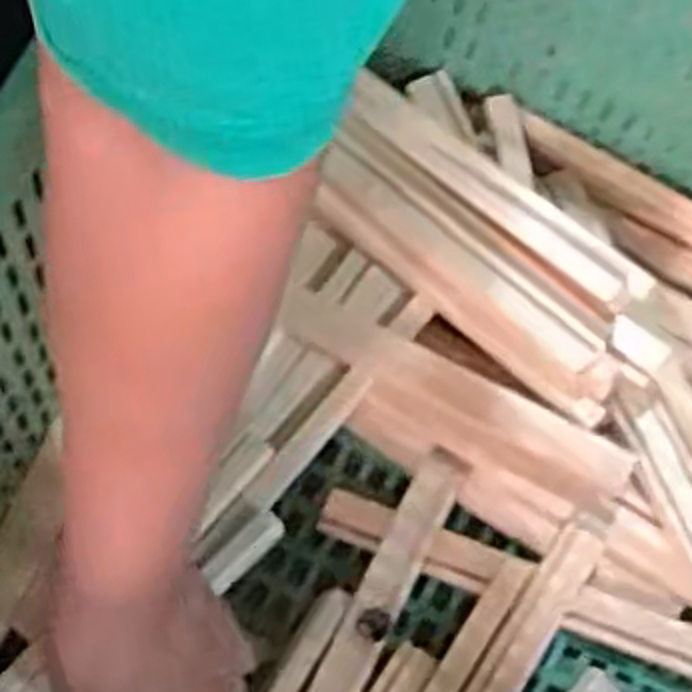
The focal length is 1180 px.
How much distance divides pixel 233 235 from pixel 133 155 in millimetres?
34

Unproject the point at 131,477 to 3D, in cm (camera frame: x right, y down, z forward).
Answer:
(-7.5, 4.5, 40.7)

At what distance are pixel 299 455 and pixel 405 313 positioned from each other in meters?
0.10

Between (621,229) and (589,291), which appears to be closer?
(589,291)

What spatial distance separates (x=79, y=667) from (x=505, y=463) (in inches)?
10.68

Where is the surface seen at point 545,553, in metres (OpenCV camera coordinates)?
(0.111, 0.116, 0.661)

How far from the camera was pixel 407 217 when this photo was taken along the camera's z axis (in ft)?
2.18

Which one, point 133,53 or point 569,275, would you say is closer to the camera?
point 133,53

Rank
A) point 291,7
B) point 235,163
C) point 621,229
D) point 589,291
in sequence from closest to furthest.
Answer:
point 291,7 → point 235,163 → point 589,291 → point 621,229

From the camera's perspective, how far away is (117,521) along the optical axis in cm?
42.6

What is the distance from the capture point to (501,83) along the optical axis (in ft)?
2.31

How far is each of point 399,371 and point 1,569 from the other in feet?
0.79

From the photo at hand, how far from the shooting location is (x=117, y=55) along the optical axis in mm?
290

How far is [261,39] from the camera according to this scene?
276mm

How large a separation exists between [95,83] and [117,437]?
135 mm

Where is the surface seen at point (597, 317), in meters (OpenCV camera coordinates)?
(0.130, -0.014, 0.631)

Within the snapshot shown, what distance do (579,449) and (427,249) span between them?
0.448 feet

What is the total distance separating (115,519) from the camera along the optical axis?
42.6 centimetres

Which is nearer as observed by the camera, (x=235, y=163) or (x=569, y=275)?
(x=235, y=163)

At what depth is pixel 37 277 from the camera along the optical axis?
0.49 m

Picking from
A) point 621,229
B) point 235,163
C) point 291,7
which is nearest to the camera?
point 291,7

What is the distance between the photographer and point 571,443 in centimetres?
64.5

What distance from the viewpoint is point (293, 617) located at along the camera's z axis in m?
0.65
